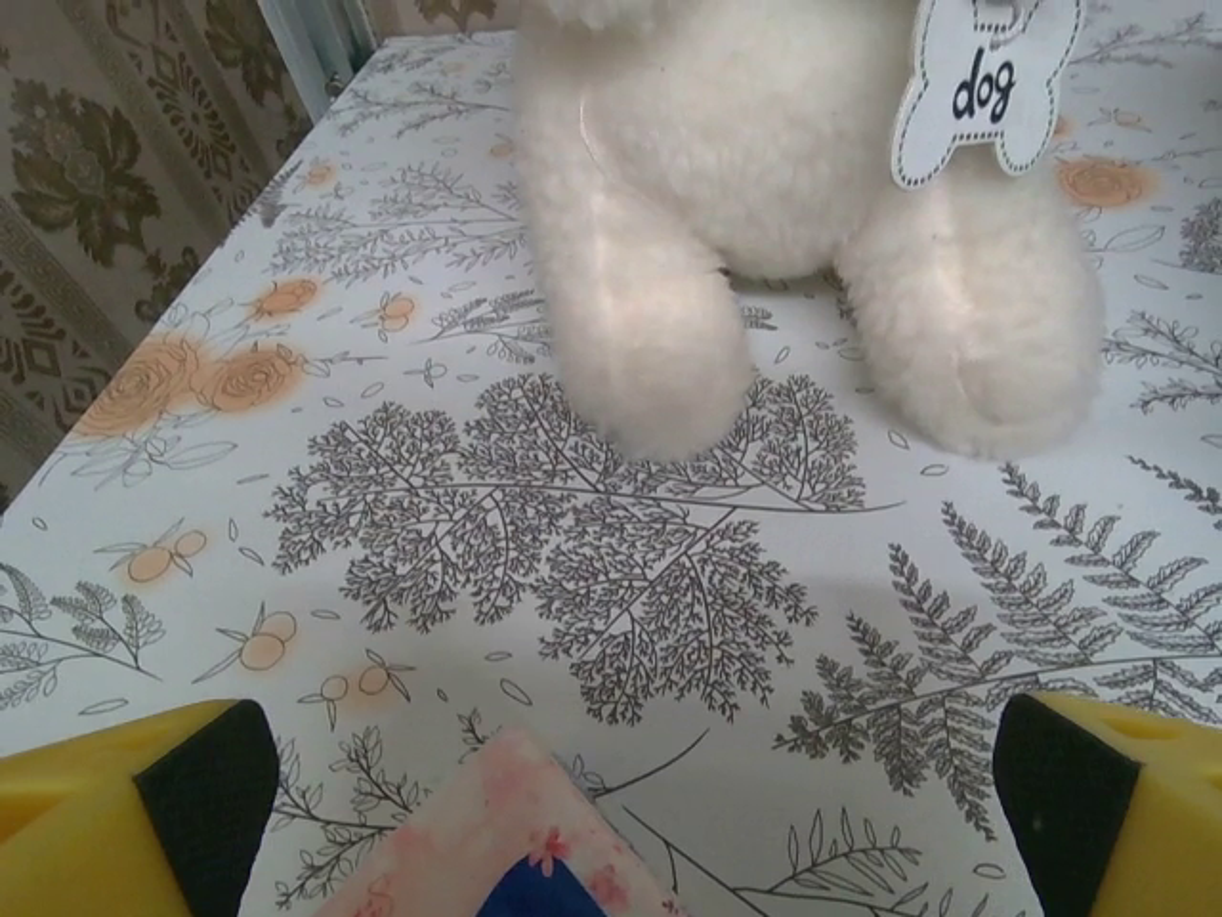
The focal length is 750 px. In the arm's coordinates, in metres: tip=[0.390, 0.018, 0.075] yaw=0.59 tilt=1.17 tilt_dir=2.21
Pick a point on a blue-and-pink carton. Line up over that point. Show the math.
Blue-and-pink carton: at (506, 841)
Where the gripper would land: (666, 849)
Error right in the picture ≈ -0.023 m
Error up in the picture ≈ -0.004 m
Picture right, in the arm's axes = (cos(yaw), sin(yaw)) = (cos(0.59), sin(0.59)) = (0.831, 0.556)
Picture up, in the arm's axes = (-sin(yaw), cos(yaw)) = (-0.556, 0.831)
Move = error right * picture right + error up * picture up = -0.023 * (0.831, 0.556) + (-0.004) * (-0.556, 0.831) = (-0.017, -0.016) m
New position = tip + move = (0.390, 0.018) + (-0.017, -0.016) = (0.373, 0.002) m
Length of the move = sqrt((-0.017)^2 + (-0.016)^2) = 0.023 m
Lined up already (within 0.02 m)? 0.023 >= 0.02, so no
